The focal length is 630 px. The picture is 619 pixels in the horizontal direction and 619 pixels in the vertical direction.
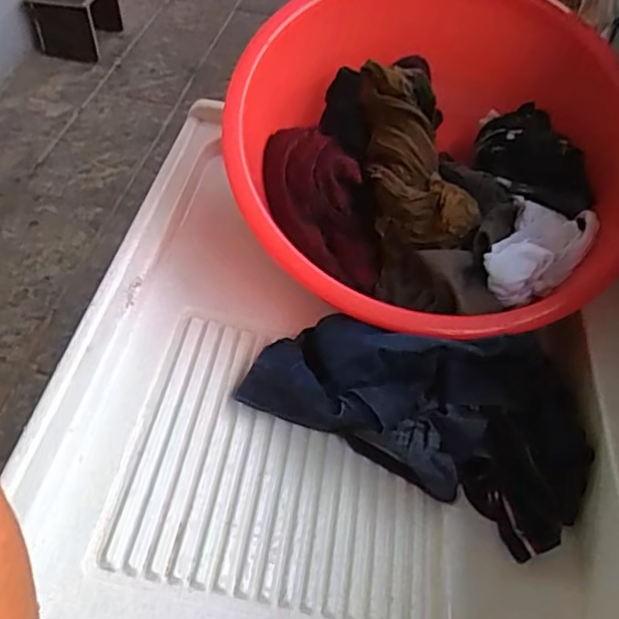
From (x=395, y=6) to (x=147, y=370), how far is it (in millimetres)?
486

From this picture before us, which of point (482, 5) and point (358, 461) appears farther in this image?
point (482, 5)

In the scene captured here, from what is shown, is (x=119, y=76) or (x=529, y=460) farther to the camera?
(x=119, y=76)

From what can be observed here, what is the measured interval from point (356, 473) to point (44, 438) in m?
0.266

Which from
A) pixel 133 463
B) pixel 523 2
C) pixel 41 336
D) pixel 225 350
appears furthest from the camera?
pixel 41 336

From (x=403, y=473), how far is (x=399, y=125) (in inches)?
13.65

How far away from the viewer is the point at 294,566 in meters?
0.499

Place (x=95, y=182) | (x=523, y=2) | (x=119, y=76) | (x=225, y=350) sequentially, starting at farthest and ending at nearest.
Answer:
(x=119, y=76)
(x=95, y=182)
(x=523, y=2)
(x=225, y=350)

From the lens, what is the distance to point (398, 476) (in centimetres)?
57.0

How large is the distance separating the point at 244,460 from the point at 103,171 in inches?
64.35

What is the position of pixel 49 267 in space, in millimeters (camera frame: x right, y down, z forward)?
(-691, -111, 1679)

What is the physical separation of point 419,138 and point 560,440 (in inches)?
12.76

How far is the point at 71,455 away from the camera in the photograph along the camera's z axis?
508 millimetres

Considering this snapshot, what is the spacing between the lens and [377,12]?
2.363 ft

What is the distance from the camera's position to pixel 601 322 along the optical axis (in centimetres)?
67.8

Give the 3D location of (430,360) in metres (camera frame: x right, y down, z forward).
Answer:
(0.104, 0.044, 0.544)

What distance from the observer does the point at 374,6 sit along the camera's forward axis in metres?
0.717

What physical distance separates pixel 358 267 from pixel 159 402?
0.243m

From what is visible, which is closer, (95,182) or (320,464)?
(320,464)

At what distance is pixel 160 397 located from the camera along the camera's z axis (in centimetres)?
57.5

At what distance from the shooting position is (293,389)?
1.796 feet

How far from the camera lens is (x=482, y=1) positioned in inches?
27.61

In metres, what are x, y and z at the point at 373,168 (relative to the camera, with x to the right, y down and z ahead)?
(0.066, -0.145, 0.654)
